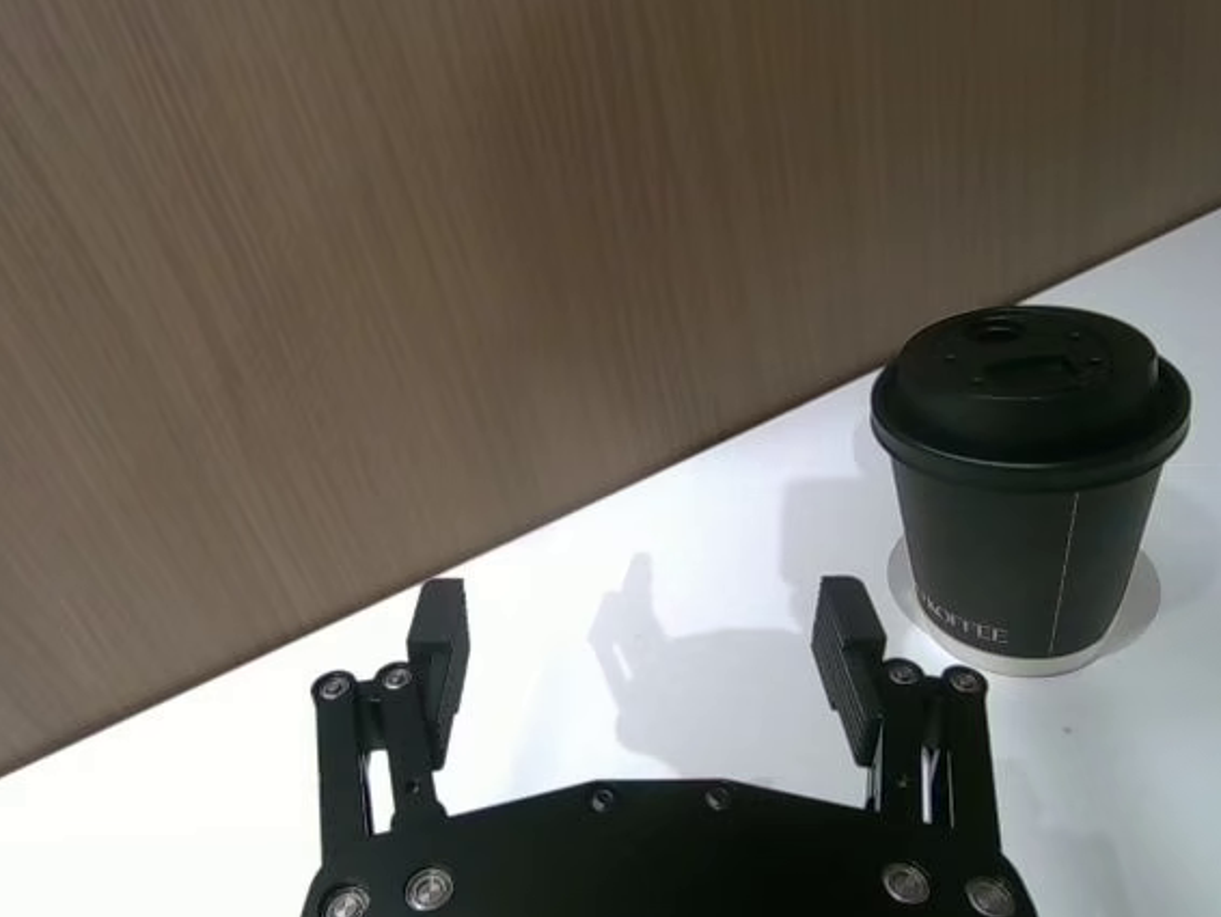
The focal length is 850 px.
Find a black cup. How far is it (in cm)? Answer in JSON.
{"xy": [1027, 421], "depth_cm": 22.6}
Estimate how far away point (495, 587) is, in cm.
38.1
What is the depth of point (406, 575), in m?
0.398
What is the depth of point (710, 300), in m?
0.419
